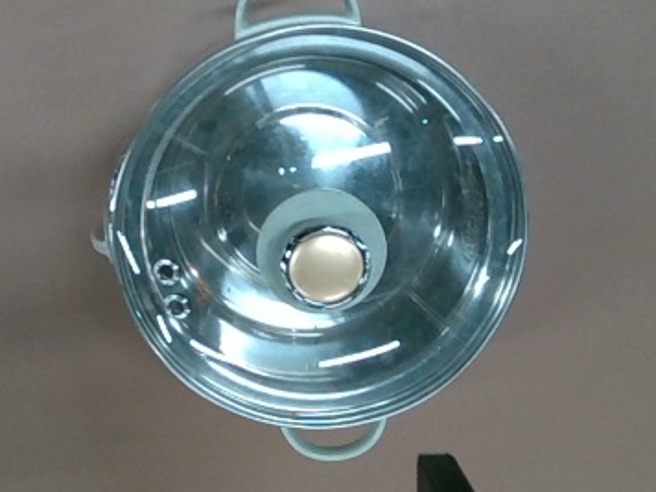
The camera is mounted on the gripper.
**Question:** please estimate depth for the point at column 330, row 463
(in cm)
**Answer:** 60.7 centimeters

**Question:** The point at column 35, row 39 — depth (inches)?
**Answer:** 19.5 inches

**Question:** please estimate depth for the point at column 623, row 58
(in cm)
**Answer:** 53.7 centimeters

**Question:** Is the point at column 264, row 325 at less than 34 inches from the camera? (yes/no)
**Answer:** yes

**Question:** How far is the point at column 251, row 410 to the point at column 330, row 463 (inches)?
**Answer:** 7.5 inches

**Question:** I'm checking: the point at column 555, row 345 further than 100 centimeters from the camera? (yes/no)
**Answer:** no

